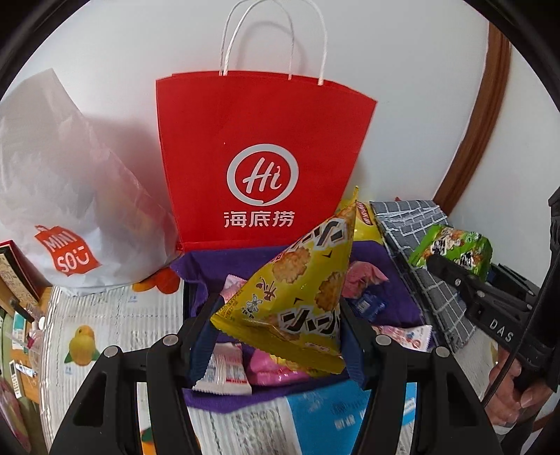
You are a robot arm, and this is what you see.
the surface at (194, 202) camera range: 24.5 centimetres
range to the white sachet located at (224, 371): 18.9 centimetres
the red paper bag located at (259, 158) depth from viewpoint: 22.1 centimetres
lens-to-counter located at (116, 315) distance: 23.6 centimetres
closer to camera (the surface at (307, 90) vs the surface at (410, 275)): the surface at (307, 90)
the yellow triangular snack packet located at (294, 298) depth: 9.1 centimetres
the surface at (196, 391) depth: 17.0 centimetres
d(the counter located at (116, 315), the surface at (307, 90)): 37.2 centimetres
